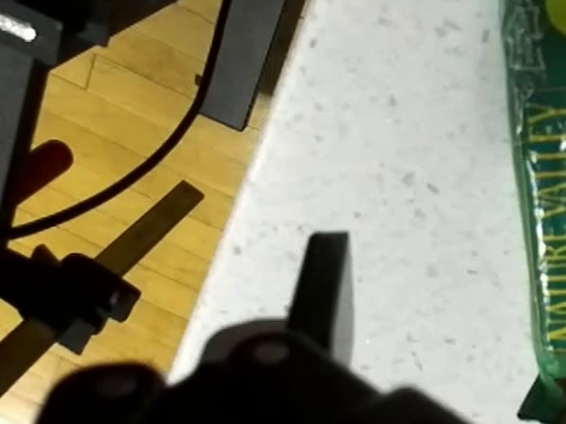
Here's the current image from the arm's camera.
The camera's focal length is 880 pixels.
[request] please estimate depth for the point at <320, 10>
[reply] 20.9 centimetres
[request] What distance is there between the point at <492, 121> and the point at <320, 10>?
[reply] 4.9 centimetres
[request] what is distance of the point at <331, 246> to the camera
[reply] 14.9 centimetres
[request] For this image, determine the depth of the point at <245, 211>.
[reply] 23.8 centimetres
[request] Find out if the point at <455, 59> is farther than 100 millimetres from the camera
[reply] Yes
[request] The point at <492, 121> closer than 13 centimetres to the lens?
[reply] No
